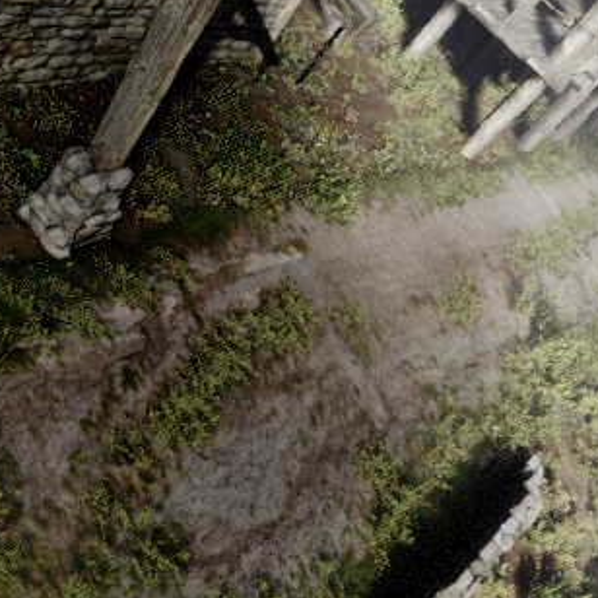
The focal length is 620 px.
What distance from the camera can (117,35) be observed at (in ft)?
26.9

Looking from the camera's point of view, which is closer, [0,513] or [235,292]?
[0,513]

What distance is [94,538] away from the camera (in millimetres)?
6174

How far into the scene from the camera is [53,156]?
785 cm

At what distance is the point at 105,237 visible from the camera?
25.5 ft

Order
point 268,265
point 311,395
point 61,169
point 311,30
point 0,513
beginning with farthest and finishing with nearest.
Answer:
point 311,30 > point 268,265 > point 311,395 > point 61,169 > point 0,513

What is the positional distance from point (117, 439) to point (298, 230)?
3.93 metres

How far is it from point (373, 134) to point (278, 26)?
2.70 meters

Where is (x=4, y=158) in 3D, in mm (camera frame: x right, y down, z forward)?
(-3501, -1727, 7586)

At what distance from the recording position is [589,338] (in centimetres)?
1153

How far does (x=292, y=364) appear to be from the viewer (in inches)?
316

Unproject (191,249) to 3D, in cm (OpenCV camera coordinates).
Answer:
(-136, -68, 810)

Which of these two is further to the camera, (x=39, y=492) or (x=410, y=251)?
(x=410, y=251)

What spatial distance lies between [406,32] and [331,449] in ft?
34.8

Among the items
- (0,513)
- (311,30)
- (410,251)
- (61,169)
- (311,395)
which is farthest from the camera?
(311,30)

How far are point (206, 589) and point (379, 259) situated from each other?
5.16 m

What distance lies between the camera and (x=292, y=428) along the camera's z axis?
299 inches

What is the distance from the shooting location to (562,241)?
1270 centimetres

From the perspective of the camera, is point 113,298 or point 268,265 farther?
point 268,265

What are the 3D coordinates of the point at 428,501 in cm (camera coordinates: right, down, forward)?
(161, 243, 783)

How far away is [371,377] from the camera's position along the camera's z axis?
28.0ft

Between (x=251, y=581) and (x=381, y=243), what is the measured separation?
17.1 feet

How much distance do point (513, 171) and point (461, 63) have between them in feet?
11.0
